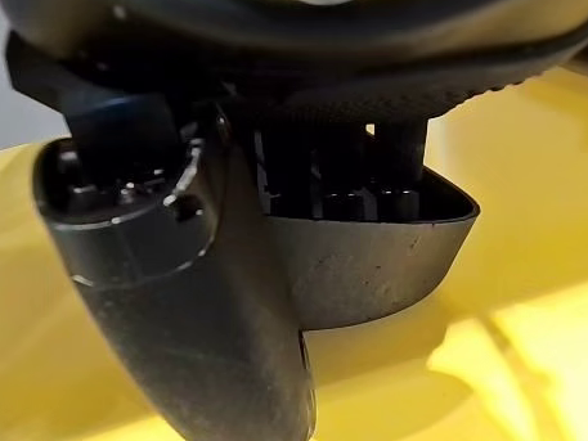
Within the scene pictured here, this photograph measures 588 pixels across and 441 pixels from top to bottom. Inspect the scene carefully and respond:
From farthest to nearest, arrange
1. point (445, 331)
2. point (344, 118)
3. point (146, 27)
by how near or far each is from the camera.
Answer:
1. point (445, 331)
2. point (344, 118)
3. point (146, 27)

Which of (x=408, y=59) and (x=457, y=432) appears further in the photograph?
(x=457, y=432)

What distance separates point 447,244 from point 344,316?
3.6cm

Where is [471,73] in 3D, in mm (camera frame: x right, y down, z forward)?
(27, -23, 60)

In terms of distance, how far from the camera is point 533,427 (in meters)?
0.11

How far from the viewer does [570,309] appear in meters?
0.13

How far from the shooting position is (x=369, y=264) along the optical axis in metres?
0.10

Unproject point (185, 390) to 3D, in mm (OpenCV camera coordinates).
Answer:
(-18, 28, 63)

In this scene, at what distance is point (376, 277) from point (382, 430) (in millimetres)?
50

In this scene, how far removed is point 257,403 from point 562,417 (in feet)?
0.32

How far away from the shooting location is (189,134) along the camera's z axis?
0.190ft

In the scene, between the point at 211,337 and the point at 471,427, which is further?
the point at 471,427

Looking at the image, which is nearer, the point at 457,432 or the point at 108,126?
the point at 108,126

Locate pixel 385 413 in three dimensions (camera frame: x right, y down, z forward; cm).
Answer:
(2.9, 6.1, 12.1)

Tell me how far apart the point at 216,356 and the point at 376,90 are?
4.9 cm

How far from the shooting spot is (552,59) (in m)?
0.06

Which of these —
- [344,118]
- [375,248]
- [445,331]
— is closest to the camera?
[344,118]

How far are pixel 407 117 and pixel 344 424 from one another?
9.5 cm

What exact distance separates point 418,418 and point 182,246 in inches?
4.05

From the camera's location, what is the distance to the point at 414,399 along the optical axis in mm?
122

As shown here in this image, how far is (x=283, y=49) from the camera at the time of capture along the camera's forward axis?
0.169ft

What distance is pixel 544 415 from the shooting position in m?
0.11

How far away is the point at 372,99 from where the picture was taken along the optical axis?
65mm
